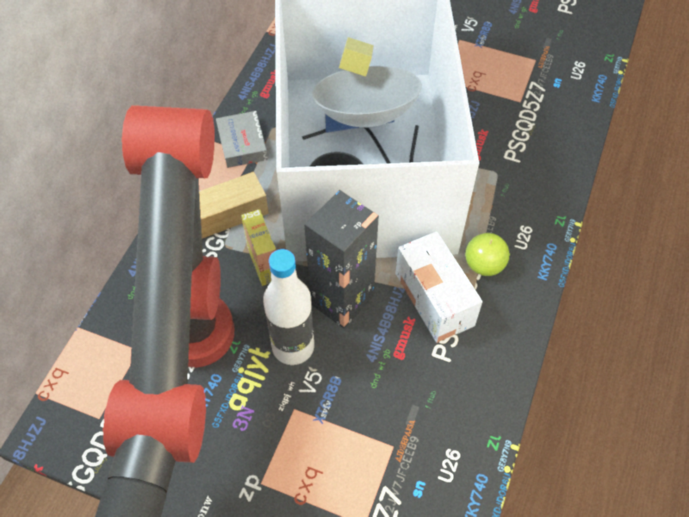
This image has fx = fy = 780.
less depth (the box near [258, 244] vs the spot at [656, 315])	box near [258, 244]
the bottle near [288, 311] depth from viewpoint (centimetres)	98
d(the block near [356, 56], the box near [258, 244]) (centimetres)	33
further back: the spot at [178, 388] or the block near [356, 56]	block near [356, 56]
